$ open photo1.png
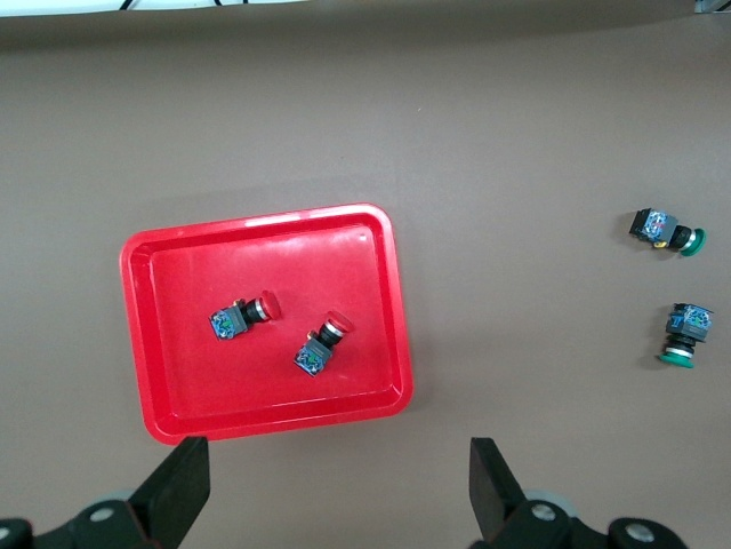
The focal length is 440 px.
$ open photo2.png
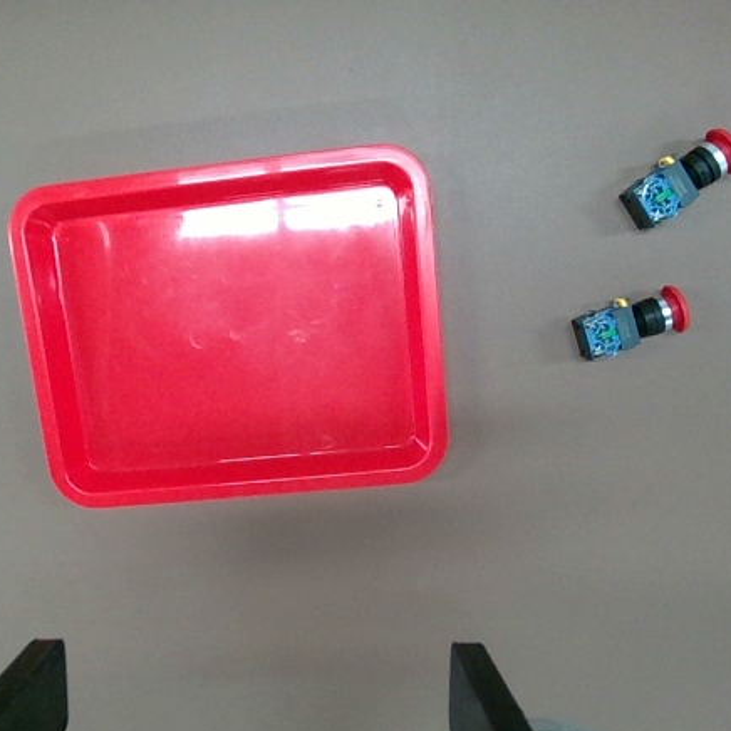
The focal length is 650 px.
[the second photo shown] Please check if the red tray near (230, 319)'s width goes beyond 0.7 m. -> no
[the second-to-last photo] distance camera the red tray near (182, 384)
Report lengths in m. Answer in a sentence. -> Looking through the camera, the red tray near (182, 384) is about 0.568 m away.
